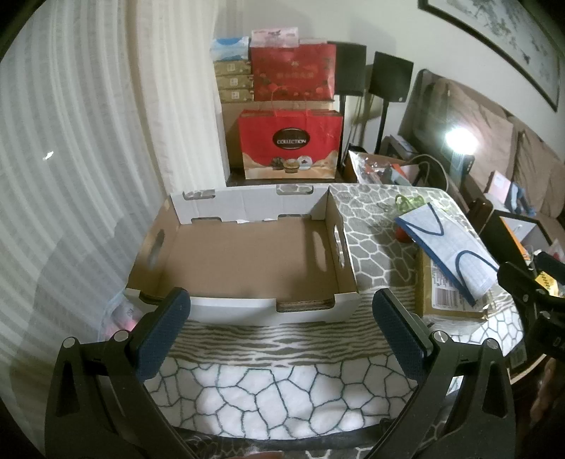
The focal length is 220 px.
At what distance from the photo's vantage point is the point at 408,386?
160mm

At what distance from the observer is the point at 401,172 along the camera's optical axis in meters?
0.779

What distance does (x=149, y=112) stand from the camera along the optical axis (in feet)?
0.950

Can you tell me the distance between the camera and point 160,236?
0.296 m

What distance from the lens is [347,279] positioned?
0.225 meters

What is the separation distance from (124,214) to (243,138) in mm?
426

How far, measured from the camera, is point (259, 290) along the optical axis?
0.262 metres

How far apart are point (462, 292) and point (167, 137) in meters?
0.513

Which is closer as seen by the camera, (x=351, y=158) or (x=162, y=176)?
(x=162, y=176)

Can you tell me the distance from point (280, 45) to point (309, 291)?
71.2cm

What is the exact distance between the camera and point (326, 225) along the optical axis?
0.330 metres

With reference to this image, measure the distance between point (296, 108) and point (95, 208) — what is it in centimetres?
65.4

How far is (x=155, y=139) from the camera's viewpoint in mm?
327

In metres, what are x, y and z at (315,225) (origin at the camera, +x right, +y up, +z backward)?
(0.054, 0.004, -0.339)

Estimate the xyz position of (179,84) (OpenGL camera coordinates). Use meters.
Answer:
(-0.207, 0.291, -0.341)

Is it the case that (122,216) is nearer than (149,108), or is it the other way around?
(149,108)

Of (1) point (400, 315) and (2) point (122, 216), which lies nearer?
(1) point (400, 315)

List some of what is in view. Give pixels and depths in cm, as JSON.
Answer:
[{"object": "empty cardboard tray box", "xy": [247, 261], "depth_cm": 29.5}]
